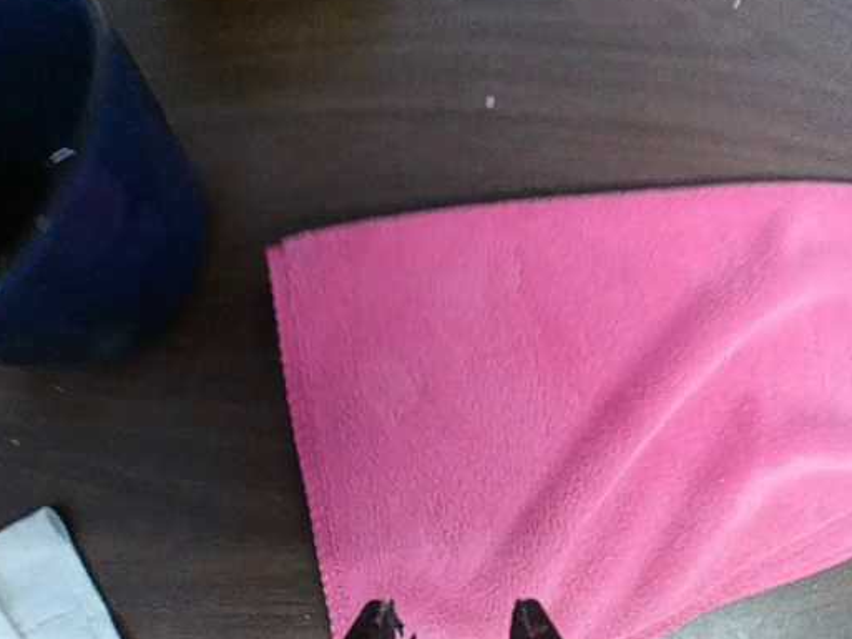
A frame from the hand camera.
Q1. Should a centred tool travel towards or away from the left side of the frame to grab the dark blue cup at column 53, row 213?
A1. towards

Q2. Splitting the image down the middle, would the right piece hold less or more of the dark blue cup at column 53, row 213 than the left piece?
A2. less

